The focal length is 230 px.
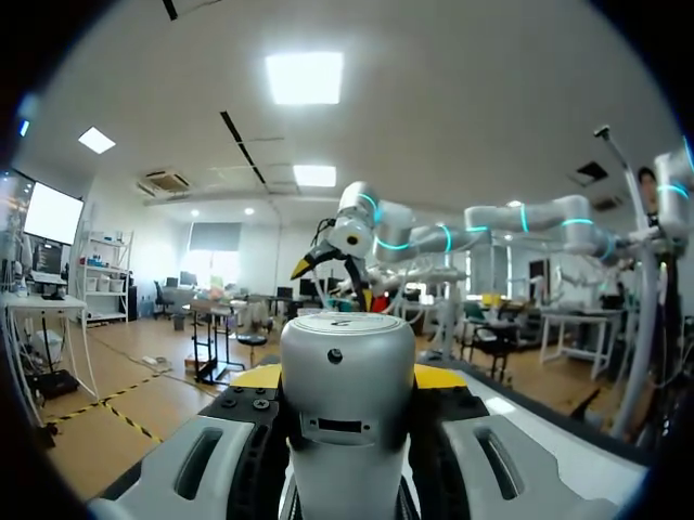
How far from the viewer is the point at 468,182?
294.7cm

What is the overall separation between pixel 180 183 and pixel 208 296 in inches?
104.34

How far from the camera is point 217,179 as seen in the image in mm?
3071

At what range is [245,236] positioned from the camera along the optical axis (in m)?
4.759

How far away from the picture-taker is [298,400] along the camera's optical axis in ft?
0.235

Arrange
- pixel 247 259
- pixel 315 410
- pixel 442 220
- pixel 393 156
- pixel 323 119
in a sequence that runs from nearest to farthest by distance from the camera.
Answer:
pixel 315 410 → pixel 323 119 → pixel 393 156 → pixel 442 220 → pixel 247 259

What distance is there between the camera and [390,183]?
3324 millimetres

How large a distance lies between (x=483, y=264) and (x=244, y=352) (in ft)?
16.895

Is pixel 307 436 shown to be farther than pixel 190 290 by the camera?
No

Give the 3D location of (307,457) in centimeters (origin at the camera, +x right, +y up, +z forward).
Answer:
(-1.9, -8.0, 7.0)

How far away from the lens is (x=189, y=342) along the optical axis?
8.879 feet

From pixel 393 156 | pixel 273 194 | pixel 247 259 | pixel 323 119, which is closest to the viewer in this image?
pixel 323 119

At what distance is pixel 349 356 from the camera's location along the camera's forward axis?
6.9 cm

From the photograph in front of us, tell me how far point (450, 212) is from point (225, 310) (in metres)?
4.085

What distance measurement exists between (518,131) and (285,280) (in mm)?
4869

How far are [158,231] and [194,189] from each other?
1765 mm

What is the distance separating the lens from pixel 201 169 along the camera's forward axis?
2.669 metres

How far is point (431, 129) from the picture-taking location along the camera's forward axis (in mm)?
1967

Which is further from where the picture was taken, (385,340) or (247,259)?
(247,259)

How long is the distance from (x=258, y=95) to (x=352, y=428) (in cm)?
231.5

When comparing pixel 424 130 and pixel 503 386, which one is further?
pixel 424 130

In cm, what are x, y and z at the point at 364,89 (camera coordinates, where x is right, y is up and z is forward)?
(10.6, 151.5, 151.2)

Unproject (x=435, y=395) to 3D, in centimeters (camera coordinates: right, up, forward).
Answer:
(3.2, -5.0, 7.6)
